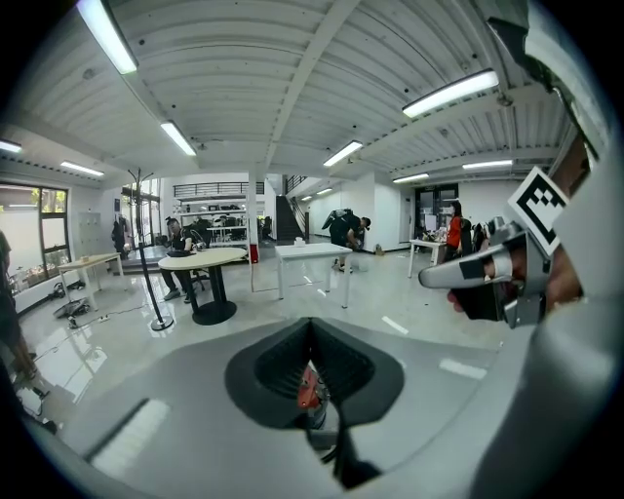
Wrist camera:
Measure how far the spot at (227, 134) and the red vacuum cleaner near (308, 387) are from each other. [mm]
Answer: My estimate is 3511 mm.
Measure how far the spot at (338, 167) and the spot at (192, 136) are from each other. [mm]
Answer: My estimate is 3572 mm.
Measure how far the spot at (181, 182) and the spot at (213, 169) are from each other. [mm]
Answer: My estimate is 4460 mm.
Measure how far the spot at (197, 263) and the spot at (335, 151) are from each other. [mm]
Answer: My estimate is 3470 mm.
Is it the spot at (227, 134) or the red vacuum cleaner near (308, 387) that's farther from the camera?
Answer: The spot at (227, 134) is further.
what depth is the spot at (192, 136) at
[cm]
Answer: Its depth is about 187.5 cm.
